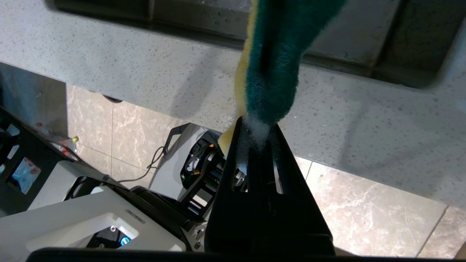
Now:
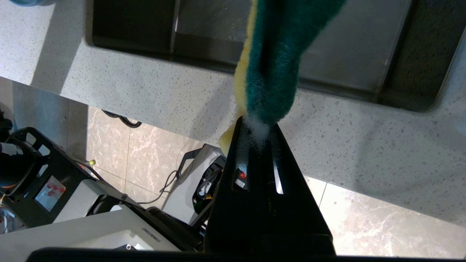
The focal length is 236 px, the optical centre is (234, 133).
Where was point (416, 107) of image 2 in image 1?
[416, 83]
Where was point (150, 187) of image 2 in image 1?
[137, 163]
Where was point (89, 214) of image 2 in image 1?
[68, 197]
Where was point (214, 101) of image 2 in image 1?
[197, 75]
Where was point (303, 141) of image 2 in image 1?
[293, 119]
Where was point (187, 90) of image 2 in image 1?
[166, 63]
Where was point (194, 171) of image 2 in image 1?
[181, 146]
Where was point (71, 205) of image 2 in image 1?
[48, 188]
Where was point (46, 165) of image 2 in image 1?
[17, 146]
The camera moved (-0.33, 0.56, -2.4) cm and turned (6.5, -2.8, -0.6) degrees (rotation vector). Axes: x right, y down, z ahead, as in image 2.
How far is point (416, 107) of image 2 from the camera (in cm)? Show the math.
In image 1: (416, 83)
Lens distortion: small
Corrected for the turn = (416, 83) rotated by (-6.5, 2.8, 0.6) degrees = (432, 111)
Shift in x = 432 - 416 = 16 px
Pixels from centre = 432 - 234 = 198 px
Depth = (focal length × move right - pixels from centre × move ahead) / shift = (236 × (-0.33) - 198 × (-2.4)) / 16 = (-77.88 - (-475.2)) / 16 = 397.32 / 16 = 24.8 cm
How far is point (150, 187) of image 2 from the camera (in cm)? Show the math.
In image 1: (137, 163)
Lens distortion: small
Corrected for the turn = (137, 163) rotated by (-6.5, 2.8, 0.6) degrees = (148, 189)
Shift in x = 148 - 150 = -2 px, too small to triangulate
Depth by eye ≈ 154.2 cm
